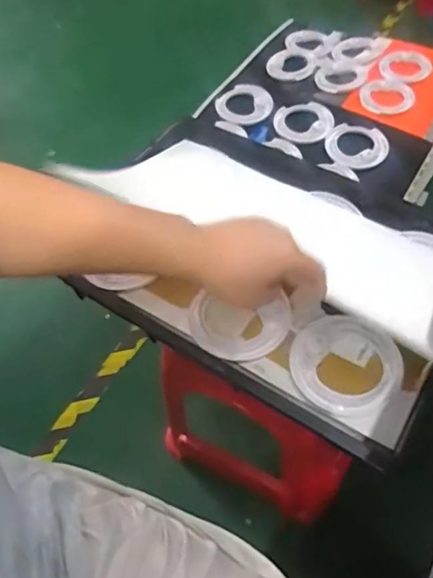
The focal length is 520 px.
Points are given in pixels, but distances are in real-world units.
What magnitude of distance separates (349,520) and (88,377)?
25.53 inches

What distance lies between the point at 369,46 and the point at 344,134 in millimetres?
438

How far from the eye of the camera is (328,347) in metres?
0.64

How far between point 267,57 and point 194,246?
118.4 cm

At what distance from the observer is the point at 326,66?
1369 mm

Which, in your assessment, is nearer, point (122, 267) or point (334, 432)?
point (122, 267)

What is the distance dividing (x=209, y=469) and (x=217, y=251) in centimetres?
67.1

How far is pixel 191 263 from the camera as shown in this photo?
0.44 meters

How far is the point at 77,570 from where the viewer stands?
1.452 ft

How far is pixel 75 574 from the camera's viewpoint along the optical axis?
44.1cm

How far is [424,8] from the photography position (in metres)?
1.86

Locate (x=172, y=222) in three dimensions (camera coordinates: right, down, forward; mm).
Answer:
(-36, -57, 432)

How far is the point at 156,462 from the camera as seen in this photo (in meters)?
1.07

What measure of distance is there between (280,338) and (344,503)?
1.391 ft

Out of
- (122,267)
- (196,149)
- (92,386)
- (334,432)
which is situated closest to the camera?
(122,267)

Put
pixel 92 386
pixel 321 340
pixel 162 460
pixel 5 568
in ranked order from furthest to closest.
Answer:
pixel 92 386 → pixel 162 460 → pixel 321 340 → pixel 5 568

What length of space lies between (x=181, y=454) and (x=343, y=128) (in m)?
0.78

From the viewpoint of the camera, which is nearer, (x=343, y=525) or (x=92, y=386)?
(x=343, y=525)

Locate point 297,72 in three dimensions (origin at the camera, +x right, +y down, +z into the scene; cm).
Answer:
(22.2, -59.0, 135.3)

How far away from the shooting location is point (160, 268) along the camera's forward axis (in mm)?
432

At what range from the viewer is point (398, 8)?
1909 millimetres

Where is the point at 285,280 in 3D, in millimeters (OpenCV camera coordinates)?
(65, -9, 479)

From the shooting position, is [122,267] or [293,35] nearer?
[122,267]
